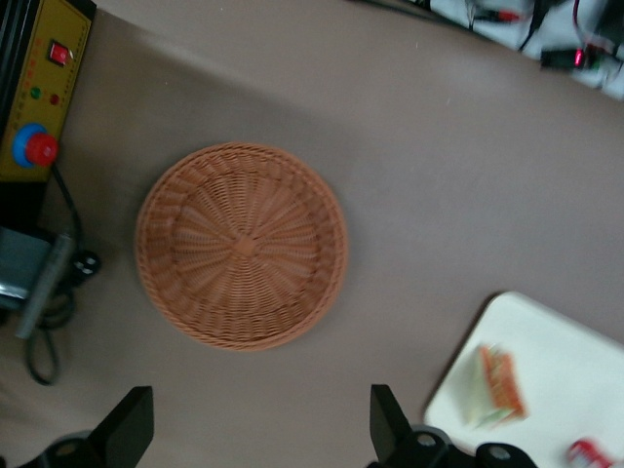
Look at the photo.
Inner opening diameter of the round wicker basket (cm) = 27.7
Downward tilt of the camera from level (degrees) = 82
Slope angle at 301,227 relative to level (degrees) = 5
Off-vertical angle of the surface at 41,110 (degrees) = 1
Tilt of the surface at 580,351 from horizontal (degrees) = 0
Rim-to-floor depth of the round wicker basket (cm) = 4.2
